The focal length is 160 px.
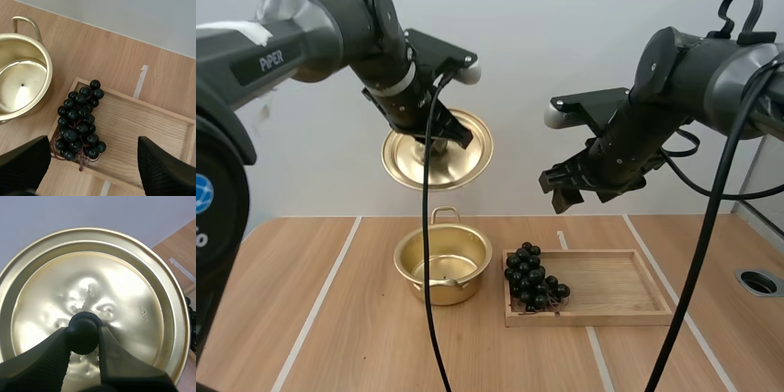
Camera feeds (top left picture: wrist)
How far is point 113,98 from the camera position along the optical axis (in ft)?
1.079

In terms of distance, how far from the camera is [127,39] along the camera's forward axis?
380mm

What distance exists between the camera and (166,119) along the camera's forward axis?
31.0 centimetres

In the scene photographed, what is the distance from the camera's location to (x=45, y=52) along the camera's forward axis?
0.967ft

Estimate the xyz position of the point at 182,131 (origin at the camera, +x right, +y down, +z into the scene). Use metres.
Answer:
(0.169, 0.067, 0.302)

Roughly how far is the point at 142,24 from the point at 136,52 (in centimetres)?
6.2

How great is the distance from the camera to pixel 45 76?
35.6 centimetres

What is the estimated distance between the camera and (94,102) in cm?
30.4

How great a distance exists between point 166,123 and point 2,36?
1.172 ft

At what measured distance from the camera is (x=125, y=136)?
1.006ft

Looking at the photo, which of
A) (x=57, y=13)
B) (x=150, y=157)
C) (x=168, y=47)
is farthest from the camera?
(x=57, y=13)

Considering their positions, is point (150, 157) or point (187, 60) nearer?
point (150, 157)

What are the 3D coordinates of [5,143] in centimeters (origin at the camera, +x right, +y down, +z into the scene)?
(-18.1, 9.0, 32.5)

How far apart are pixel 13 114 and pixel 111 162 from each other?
18.9 cm

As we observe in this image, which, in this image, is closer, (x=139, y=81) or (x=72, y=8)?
(x=139, y=81)

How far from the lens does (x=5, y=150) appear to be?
321mm

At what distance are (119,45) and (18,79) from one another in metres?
0.242

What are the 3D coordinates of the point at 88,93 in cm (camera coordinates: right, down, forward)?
(-1.7, -0.8, 30.0)

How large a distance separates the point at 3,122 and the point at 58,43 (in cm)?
21.4

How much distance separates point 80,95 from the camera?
28.7cm

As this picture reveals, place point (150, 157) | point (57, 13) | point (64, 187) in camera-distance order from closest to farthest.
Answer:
point (150, 157), point (64, 187), point (57, 13)

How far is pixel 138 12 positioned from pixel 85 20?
14.1 centimetres

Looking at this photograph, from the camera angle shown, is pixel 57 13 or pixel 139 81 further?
pixel 57 13
